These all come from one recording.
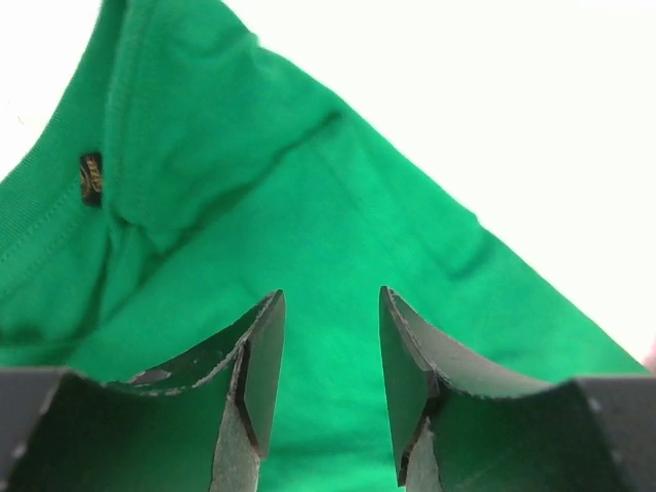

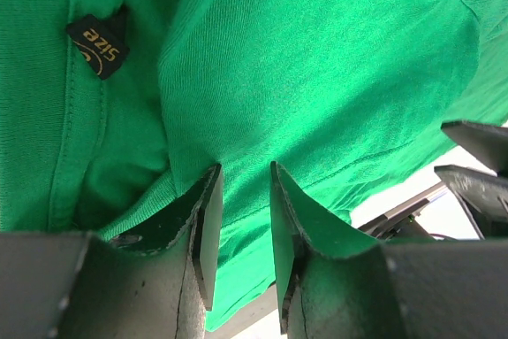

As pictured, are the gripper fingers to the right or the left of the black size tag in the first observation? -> right
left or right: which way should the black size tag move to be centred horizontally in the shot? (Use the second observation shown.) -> right
